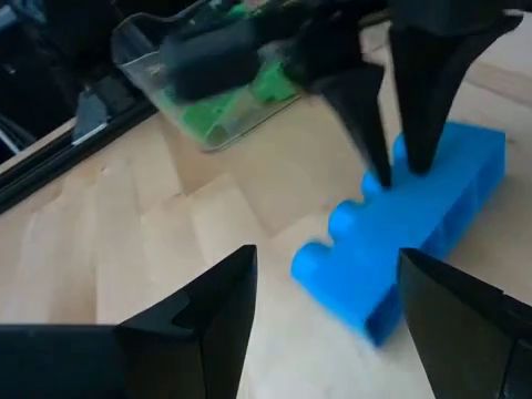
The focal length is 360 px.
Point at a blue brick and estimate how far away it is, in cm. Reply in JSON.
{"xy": [418, 215], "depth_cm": 17.4}
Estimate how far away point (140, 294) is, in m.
0.265
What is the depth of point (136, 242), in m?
0.308
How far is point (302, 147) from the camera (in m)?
0.301
